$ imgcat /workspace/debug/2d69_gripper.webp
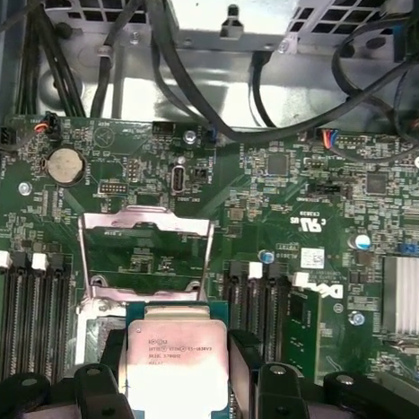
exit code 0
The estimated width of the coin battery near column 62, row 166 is 2.3 centimetres.
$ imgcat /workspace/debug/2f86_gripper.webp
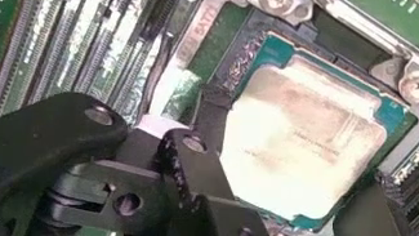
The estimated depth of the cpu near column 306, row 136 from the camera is 14.7 centimetres.
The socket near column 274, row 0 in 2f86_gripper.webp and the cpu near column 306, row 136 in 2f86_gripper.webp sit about 3.9 centimetres from each other.
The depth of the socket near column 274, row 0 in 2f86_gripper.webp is 12.8 centimetres.
